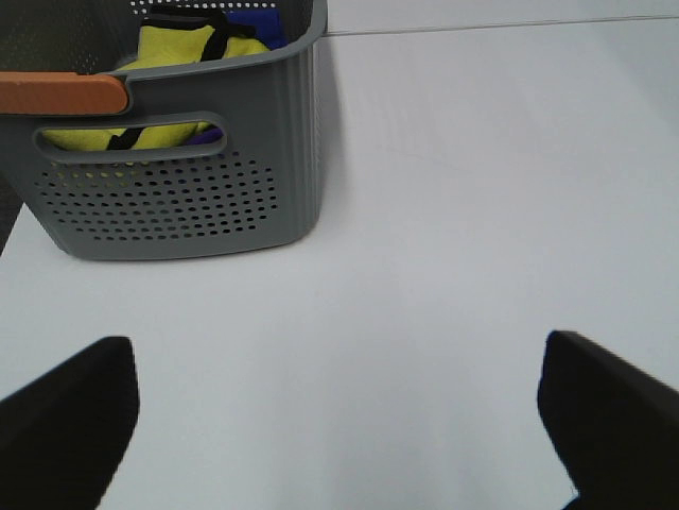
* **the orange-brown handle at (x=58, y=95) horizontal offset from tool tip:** 15 centimetres left
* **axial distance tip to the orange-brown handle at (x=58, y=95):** 19 centimetres
